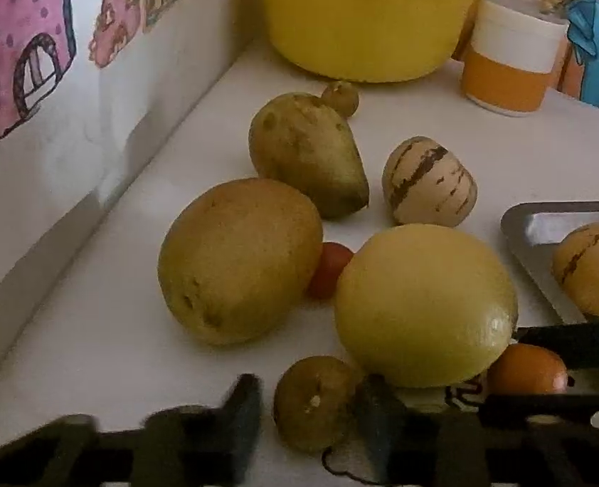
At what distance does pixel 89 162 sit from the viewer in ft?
0.624

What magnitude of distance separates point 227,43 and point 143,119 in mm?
178

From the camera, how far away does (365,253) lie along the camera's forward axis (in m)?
0.165

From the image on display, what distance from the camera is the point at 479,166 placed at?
0.335 meters

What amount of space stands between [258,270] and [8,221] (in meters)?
0.082

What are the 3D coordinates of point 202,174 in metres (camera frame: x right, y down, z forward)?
(-0.053, -0.038, 0.284)

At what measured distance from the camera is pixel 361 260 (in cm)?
16.4

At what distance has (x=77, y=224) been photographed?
0.215 meters

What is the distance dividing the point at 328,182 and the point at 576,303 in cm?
12.9

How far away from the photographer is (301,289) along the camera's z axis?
0.184m

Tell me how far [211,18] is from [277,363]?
0.906 ft

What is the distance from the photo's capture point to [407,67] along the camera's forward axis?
40.3cm

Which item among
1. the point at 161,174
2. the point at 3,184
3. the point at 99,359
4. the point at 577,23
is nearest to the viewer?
the point at 3,184

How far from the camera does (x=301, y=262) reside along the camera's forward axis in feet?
0.585

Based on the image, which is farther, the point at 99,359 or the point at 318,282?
the point at 318,282

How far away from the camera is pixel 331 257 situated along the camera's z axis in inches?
8.13

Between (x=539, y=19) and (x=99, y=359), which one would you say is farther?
(x=539, y=19)

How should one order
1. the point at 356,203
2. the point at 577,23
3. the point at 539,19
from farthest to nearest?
the point at 577,23 → the point at 539,19 → the point at 356,203

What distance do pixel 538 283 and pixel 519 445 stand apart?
0.500ft

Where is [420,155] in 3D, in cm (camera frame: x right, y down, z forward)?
(5.7, -4.1, 24.1)

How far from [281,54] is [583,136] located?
0.913 ft

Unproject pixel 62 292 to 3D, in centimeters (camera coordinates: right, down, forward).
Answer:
(-9.6, 1.9, 19.7)

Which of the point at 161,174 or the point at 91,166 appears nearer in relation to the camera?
the point at 91,166
